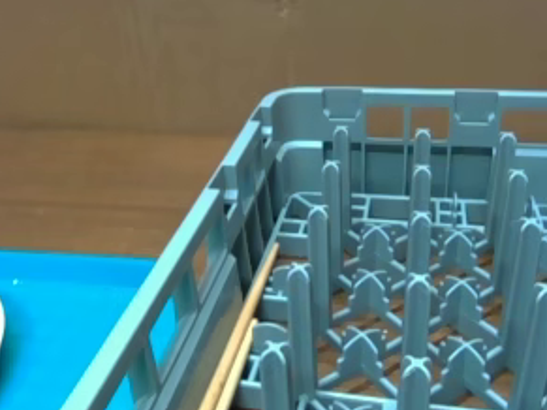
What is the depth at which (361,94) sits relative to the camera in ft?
1.457

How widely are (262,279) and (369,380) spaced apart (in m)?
0.098

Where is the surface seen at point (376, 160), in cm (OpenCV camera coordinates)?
(7.9, -3.4, 46.4)

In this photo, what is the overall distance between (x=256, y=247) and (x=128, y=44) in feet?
1.079

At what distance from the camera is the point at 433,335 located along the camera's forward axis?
0.361 m

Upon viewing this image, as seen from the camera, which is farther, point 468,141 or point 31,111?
point 31,111

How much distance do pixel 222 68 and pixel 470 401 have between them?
41.7cm

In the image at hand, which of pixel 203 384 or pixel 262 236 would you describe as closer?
pixel 203 384

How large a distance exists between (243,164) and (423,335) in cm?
14.1

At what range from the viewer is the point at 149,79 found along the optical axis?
0.642 m

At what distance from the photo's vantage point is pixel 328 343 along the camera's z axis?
35.0cm

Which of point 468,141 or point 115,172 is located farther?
point 115,172

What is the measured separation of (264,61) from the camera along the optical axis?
1.979ft

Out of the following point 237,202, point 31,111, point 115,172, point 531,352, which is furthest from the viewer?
point 31,111

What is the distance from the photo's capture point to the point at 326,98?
1.485 ft

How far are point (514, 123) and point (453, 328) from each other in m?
0.190

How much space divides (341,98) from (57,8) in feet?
1.136

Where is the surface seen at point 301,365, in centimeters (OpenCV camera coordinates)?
(1.4, 7.8, 29.7)

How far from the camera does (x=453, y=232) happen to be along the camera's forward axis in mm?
395

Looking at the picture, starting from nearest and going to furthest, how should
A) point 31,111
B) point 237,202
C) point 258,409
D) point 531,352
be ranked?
point 531,352
point 258,409
point 237,202
point 31,111

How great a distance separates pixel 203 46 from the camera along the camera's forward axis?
24.01 inches

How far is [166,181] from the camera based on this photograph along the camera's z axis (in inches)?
22.26

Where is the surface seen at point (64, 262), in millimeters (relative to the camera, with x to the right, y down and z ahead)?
(-148, 41, 435)
